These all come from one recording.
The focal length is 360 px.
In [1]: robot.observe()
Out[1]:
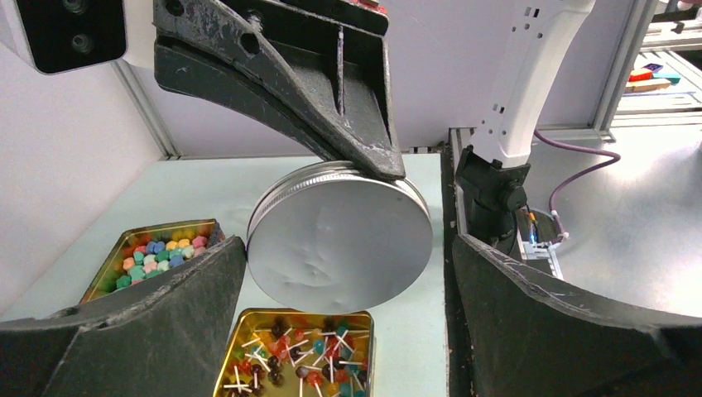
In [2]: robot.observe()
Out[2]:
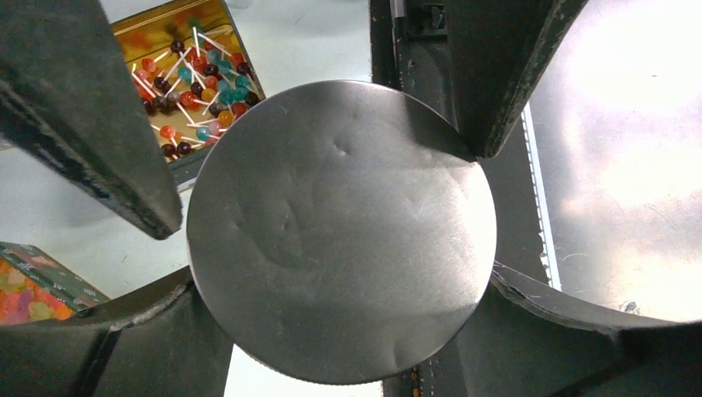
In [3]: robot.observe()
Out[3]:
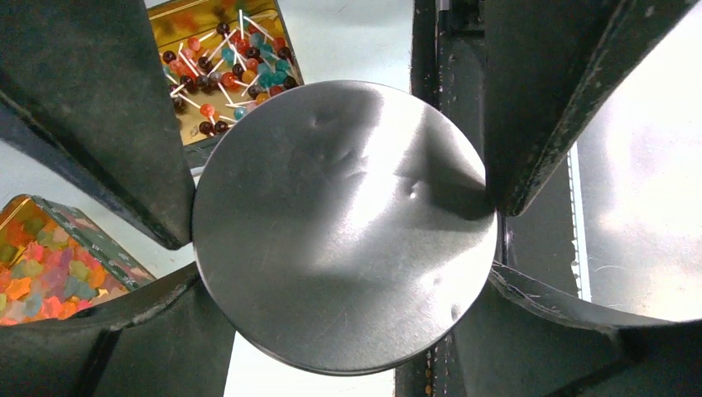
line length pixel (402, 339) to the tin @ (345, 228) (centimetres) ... 3.1
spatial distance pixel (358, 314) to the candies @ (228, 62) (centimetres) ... 37.6
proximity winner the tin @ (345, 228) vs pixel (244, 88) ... tin @ (345, 228)
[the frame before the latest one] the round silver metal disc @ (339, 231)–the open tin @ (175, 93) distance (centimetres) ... 35.2
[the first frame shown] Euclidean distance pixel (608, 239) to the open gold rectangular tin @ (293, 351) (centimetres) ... 47.5
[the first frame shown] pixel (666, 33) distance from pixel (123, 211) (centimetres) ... 149.4
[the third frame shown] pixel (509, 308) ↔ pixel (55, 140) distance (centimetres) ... 9.5
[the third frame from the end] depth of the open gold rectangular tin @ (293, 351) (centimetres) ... 44.4
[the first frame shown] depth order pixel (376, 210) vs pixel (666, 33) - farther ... pixel (666, 33)
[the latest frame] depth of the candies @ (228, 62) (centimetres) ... 38.8
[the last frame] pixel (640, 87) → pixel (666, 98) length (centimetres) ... 2.4
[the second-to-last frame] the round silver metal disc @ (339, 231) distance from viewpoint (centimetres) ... 9.3
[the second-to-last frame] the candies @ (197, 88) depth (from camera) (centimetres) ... 36.8
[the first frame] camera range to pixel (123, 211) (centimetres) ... 74.8
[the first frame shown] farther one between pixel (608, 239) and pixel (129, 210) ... pixel (129, 210)
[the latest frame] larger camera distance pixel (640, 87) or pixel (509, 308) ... pixel (640, 87)
